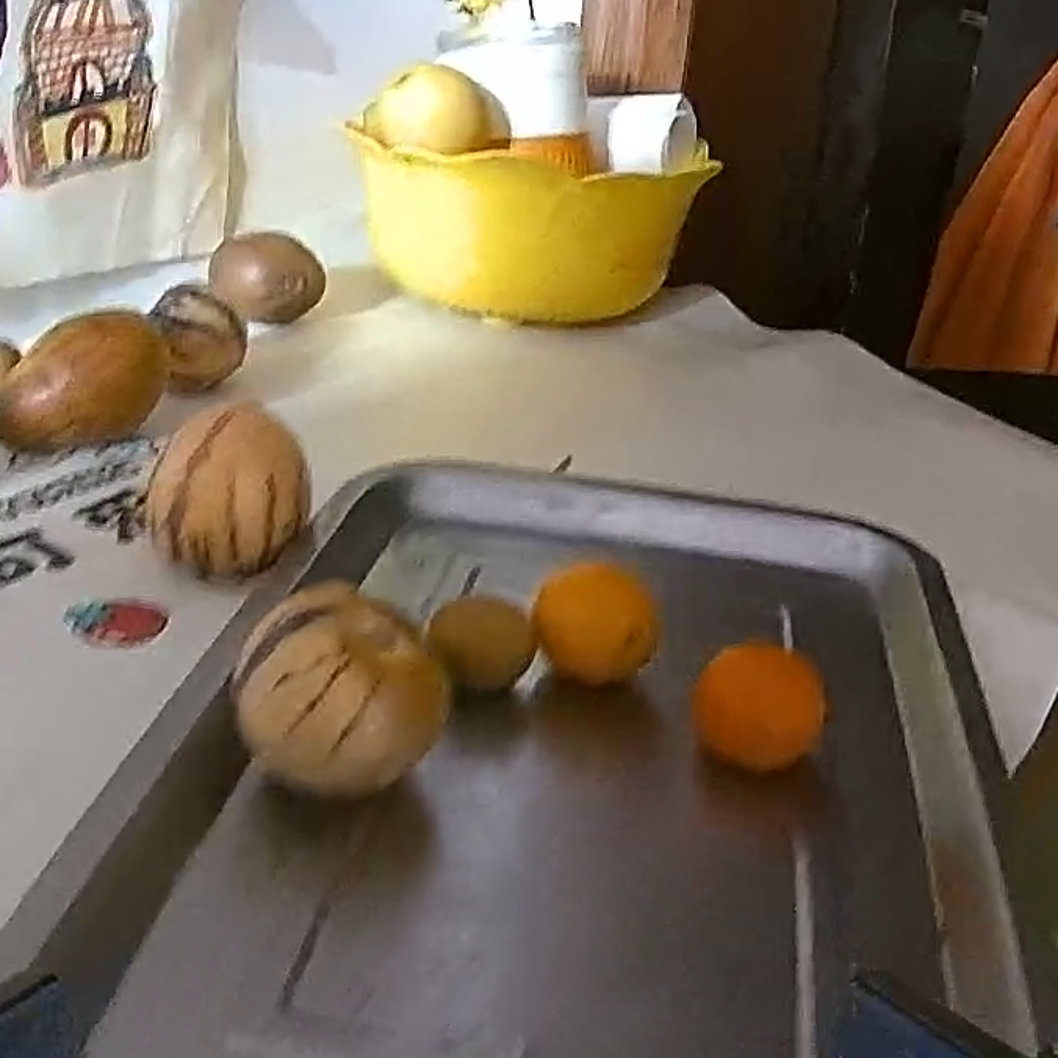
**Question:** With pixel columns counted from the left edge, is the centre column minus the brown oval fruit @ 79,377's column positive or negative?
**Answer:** positive

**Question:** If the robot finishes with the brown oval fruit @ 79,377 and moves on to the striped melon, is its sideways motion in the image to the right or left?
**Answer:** right

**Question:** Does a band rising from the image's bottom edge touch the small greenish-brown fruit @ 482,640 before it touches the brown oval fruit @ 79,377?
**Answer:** yes

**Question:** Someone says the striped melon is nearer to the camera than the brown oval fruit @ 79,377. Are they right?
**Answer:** yes

